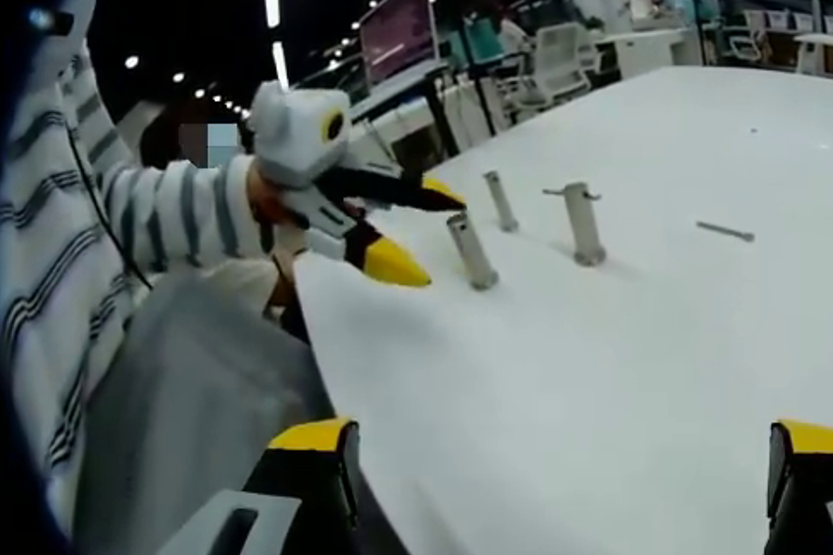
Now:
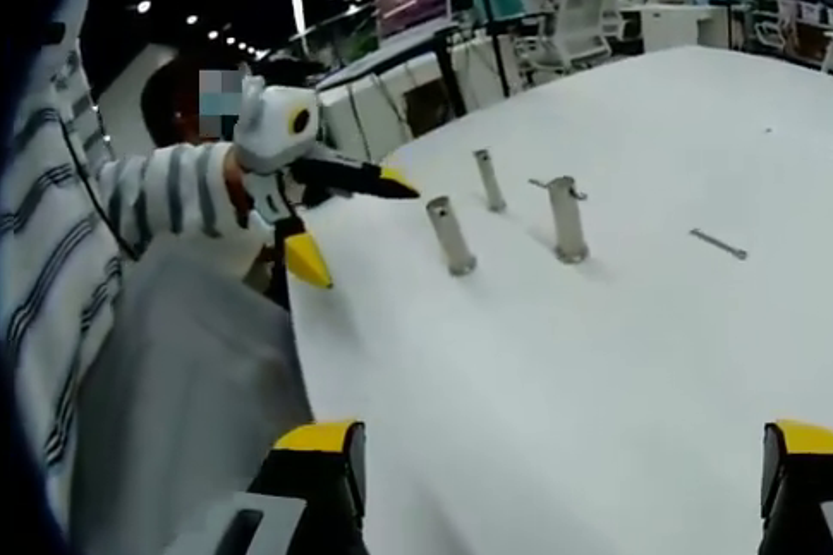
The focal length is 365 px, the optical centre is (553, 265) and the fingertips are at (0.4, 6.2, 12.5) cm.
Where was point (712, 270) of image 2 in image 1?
[721, 259]
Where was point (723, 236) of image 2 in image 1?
[728, 223]
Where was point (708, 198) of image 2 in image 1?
[708, 194]
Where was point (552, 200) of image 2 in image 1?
[567, 205]
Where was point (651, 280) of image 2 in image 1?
[668, 271]
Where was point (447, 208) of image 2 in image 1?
[467, 222]
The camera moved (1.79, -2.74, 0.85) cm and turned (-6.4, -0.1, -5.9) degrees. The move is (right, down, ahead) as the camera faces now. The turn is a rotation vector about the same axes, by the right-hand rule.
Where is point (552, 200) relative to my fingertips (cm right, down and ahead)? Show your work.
Same point in image 1: (567, 205)
Lens distortion: small
With the camera's turn undone = (567, 205) rotated by (6.4, 0.1, 5.9) degrees = (576, 164)
Shift in y = 164 − 200 = -36 px
Pixels from centre = 164 − 265 = -101 px
Depth = (focal length × move down − pixels from centre × move ahead) ÷ shift = (365 × (-2.74) − (-101) × 0.85) ÷ (-36) = (-1000.1 − (-85.85)) ÷ (-36) = -914.25 ÷ (-36) = 25.4 cm
Right of the camera = (x − centre x) × depth ÷ focal length = (552 − 553) × 25.4 ÷ 365 = -0.1 cm
Down from the camera = (y − centre y) × depth ÷ focal length = (200 − 265) × 25.4 ÷ 365 = -4.5 cm
From the fingertips = (right, down, depth) − fingertips = (-0.1, -4.5, 25.4) − (0.4, 6.2, 12.5) = (-0.5, -10.7, 12.9) cm
Between the fingers? no
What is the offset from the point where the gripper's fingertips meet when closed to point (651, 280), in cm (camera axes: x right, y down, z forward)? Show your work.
Same point in image 1: (668, 271)
Lens distortion: small
With the camera's turn undone = (668, 271) rotated by (6.4, 0.1, 5.9) degrees = (670, 242)
Shift in y = 242 − 280 = -38 px
Pixels from centre = 242 − 265 = -23 px
Depth = (focal length × move down − pixels from centre × move ahead) ÷ shift = (365 × (-2.74) − (-23) × 0.85) ÷ (-38) = (-1000.1 − (-19.55)) ÷ (-38) = -980.55 ÷ (-38) = 25.8 cm
Right of the camera ≈ 7.2 cm
Down from the camera ≈ 1.1 cm
From the fingertips = (right, down, depth) − fingertips = (7.2, 1.1, 25.8) − (0.4, 6.2, 12.5) = (6.8, -5.1, 13.3) cm
Between the fingers? no
